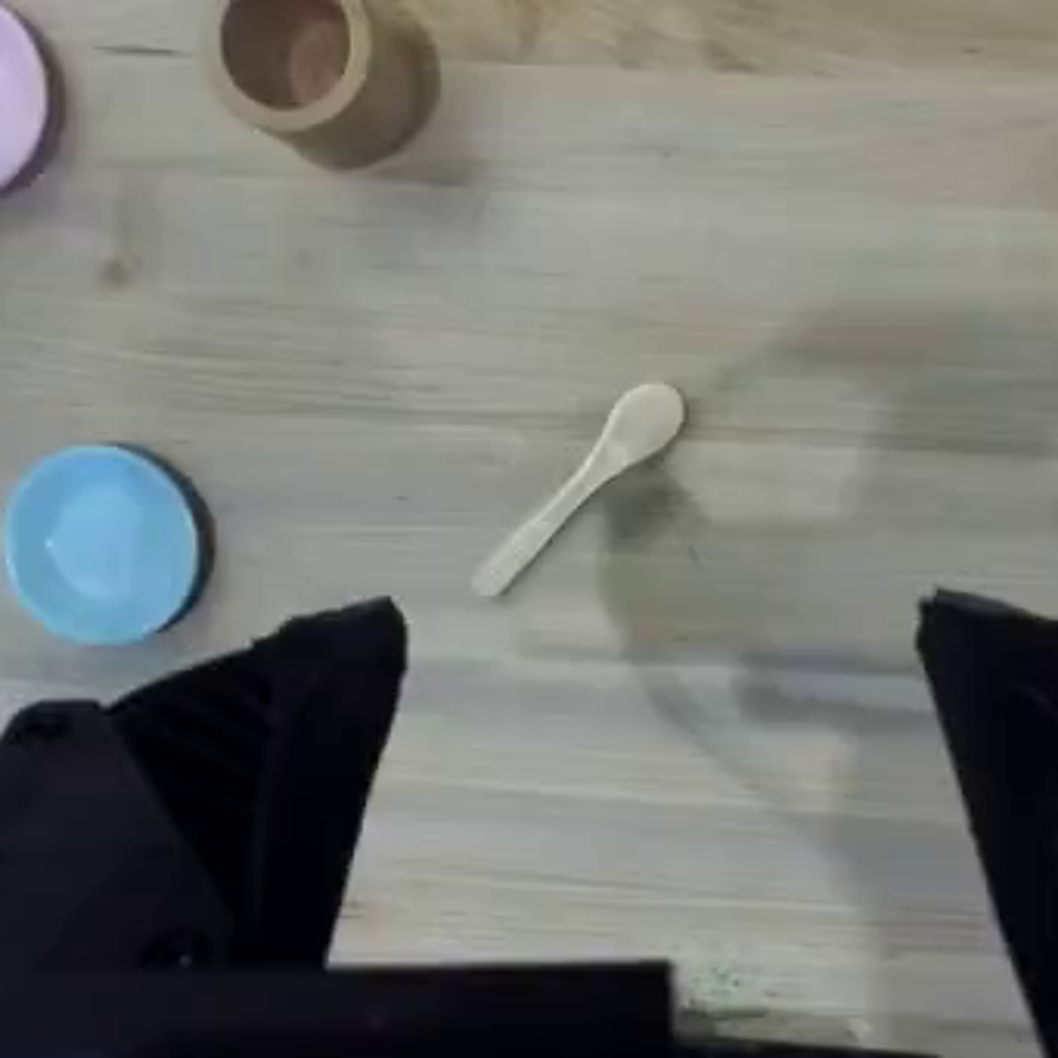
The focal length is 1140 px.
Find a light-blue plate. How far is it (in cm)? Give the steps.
Location: (103, 538)
Opposite edges: (4, 544), (203, 544)
Size in pixels = 203 − 4 = 199 px
Physical size ≈ 8.1 cm
Distance from the camera = focal length × physical size / size in pixels = 1140 × 8.1 / 199 = 46.4 cm
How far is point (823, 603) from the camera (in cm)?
44.1
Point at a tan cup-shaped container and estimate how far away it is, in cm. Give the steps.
Location: (361, 57)
Opposite edges: (215, 83), (429, 83)
Size in pixels = 429 − 215 = 214 px
Physical size ≈ 7.7 cm
Distance from the camera = focal length × physical size / size in pixels = 1140 × 7.7 / 214 = 41.0 cm
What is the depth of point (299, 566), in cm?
45.1
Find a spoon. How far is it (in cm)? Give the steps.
Location: (650, 414)
Opposite edges: (476, 591), (675, 391)
Size in pixels = √((675 − 476)² + (591 − 391)²) = 282 px
Physical size ≈ 11.0 cm
Distance from the camera = focal length × physical size / size in pixels = 1140 × 11.0 / 282 = 44.5 cm
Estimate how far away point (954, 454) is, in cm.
43.2
